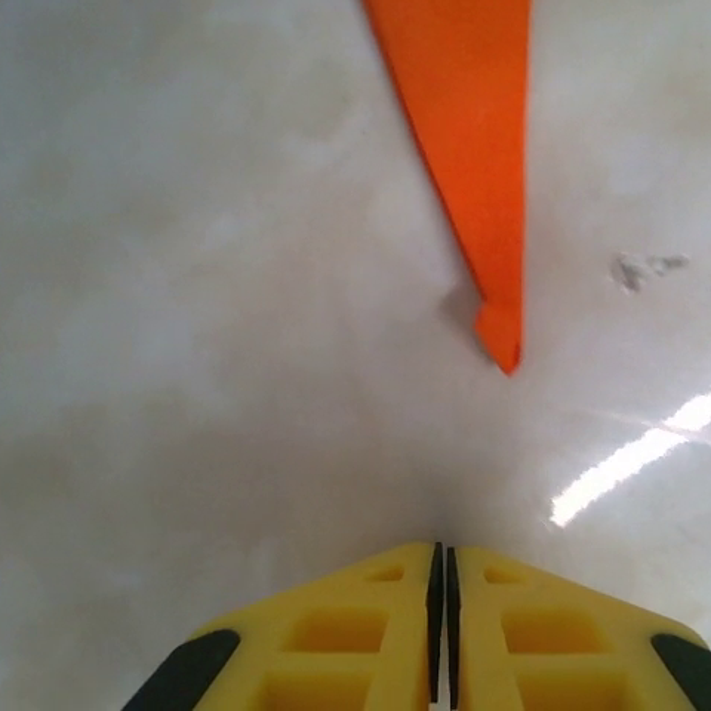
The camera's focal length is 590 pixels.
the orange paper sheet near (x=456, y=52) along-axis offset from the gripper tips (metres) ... 0.030
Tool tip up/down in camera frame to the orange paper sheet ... up
